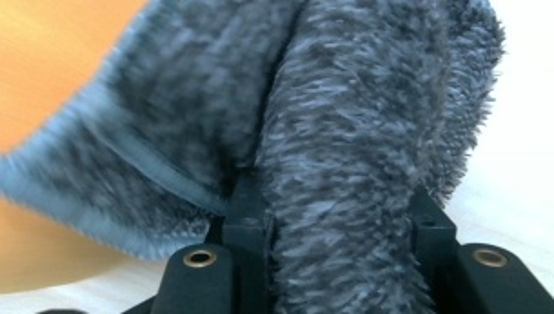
Where along the depth axis is the grey cloth at 338,115, counting from the camera?
[a] 7.7 centimetres
[b] 4.0 centimetres
a

Figure out the depth difference between the point at 453,204 and the closer point at 128,89
[a] 17.1 centimetres
[b] 11.4 centimetres
[c] 7.6 centimetres
c

Guess how far the point at 267,9 is from the lens.
[a] 83.2 centimetres
[b] 18.2 centimetres
[c] 8.5 centimetres
[d] 38.9 centimetres
c

Q: distance between the grey cloth at 338,115 and the point at 175,68?
[a] 3.5 centimetres
[b] 1.8 centimetres
[c] 0.9 centimetres
a

How far off is the point at 175,68 from whoever took this picture?
[a] 14.8 centimetres
[b] 26.4 centimetres
[c] 8.3 centimetres
[d] 47.1 centimetres
c

Tell me the distance between the camera and the point at 476,6.
[a] 9.9 centimetres
[b] 5.8 centimetres
[c] 16.8 centimetres
a

how far away is the point at 220,75 from the camera in this shot
[a] 6.1 centimetres
[b] 8.6 centimetres
[c] 12.1 centimetres
[d] 4.3 centimetres
b

Compute the depth of the point at 376,57 in camera coordinates.
[a] 19.5 centimetres
[b] 8.0 centimetres
[c] 12.5 centimetres
b

